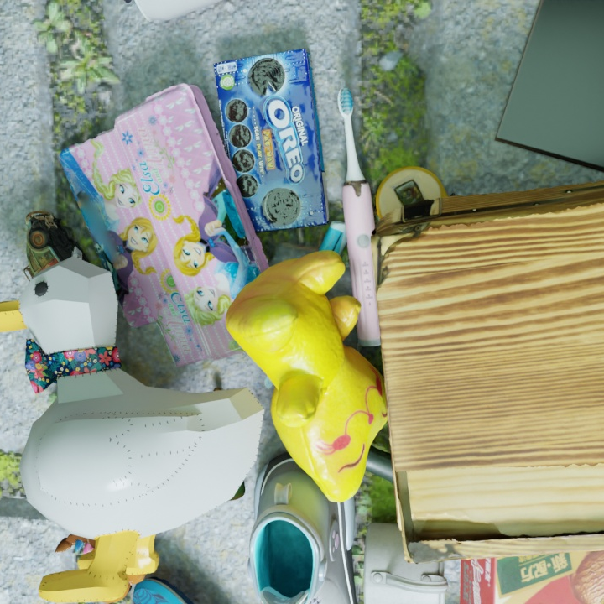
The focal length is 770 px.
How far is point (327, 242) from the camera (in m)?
0.688
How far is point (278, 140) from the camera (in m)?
0.657
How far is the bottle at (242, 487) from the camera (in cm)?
71.6
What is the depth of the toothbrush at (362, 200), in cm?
66.1
